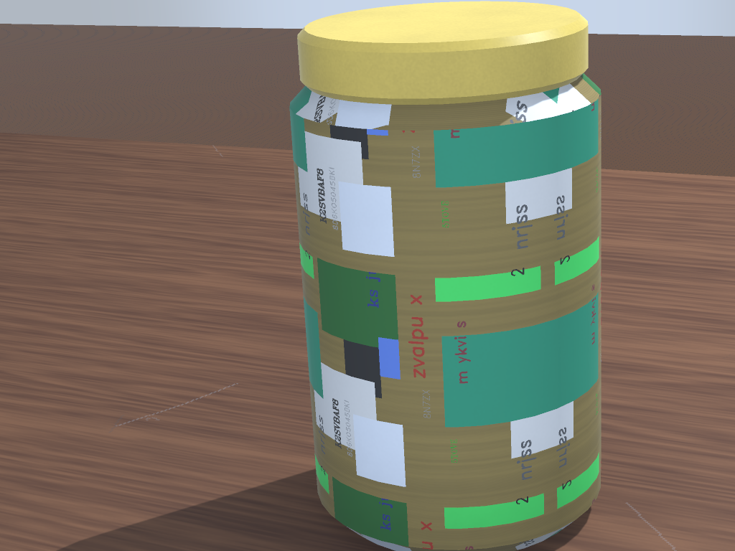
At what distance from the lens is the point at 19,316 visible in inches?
22.58

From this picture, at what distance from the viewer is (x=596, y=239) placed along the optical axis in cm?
35.9

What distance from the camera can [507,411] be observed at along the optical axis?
350 mm

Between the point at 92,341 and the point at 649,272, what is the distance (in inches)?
9.23

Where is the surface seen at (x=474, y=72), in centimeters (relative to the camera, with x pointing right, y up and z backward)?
(2.5, 4.8, -32.4)

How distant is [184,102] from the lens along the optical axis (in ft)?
14.242

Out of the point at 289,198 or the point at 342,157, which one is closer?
the point at 342,157

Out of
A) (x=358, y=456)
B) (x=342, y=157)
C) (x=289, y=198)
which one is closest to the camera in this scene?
(x=342, y=157)

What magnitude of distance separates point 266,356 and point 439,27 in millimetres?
202

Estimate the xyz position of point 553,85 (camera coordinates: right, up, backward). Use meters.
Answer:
(0.046, 0.047, -0.336)

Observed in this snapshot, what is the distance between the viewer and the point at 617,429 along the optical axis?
439 millimetres

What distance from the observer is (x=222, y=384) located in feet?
1.614

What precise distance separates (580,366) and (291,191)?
401 mm

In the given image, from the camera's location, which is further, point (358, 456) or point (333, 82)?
point (358, 456)

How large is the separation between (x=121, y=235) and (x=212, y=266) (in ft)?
0.254

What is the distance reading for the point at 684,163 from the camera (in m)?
3.276

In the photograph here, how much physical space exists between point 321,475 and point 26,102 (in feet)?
14.090

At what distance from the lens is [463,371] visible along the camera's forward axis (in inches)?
13.56

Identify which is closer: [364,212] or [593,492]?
[364,212]

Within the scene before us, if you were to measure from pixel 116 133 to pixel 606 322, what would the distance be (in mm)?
3536

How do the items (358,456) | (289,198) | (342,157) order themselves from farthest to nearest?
(289,198)
(358,456)
(342,157)

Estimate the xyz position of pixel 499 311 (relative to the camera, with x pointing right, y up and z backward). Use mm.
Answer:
(33, -9, -341)

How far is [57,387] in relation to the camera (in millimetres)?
498
